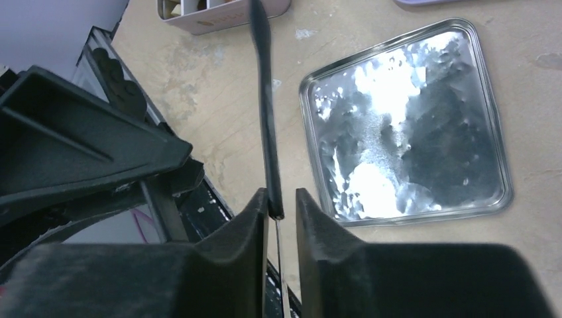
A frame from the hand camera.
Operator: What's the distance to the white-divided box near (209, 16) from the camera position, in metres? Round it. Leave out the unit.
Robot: 0.38
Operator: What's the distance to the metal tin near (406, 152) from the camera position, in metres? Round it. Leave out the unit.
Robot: 0.30
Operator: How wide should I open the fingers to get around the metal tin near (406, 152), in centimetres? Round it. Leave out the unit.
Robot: 19
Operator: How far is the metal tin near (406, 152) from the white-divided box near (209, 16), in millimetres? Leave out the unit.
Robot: 301
